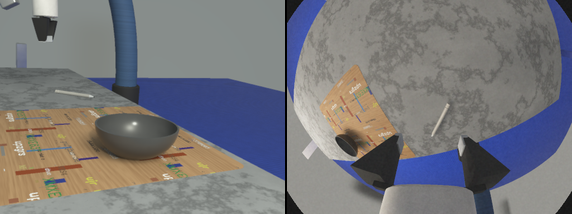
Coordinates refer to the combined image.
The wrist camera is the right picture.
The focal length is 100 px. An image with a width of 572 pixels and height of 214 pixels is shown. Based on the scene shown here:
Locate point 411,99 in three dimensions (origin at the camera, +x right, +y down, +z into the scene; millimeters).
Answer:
(-45, -19, 252)

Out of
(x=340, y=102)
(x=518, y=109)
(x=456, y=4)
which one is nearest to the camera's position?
(x=456, y=4)

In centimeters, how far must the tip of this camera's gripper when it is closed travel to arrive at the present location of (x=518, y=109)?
31.1

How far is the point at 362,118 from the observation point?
0.978 feet

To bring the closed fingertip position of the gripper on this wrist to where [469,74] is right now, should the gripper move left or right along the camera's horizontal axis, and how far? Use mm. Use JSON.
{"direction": "right", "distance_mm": 88}

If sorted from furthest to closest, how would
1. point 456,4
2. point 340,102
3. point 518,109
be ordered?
point 340,102
point 518,109
point 456,4

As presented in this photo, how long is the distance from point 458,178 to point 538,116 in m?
1.912

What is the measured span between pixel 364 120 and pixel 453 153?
128.7 centimetres

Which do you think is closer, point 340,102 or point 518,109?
point 518,109

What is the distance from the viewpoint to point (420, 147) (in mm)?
338

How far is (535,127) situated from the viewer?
101.7cm

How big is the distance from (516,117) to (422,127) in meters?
0.312

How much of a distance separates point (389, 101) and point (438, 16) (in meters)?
0.238

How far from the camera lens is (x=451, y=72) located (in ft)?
0.701

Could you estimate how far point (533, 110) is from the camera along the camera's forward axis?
236mm

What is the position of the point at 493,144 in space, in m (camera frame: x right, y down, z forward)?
(0.893, 0.519, 1.185)

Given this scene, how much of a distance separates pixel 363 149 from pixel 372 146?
3.18 inches

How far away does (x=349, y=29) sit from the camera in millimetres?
160

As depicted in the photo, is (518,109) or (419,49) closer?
(419,49)

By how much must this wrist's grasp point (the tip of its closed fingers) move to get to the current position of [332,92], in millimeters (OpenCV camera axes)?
(-361, -91, 143)

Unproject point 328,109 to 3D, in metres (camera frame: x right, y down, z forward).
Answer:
(-0.446, 0.009, 0.297)

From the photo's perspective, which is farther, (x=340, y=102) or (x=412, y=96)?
(x=340, y=102)

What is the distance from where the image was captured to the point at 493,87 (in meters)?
0.219

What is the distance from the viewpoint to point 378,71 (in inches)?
8.67

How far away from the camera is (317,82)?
0.239 meters

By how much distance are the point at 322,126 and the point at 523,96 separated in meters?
0.968
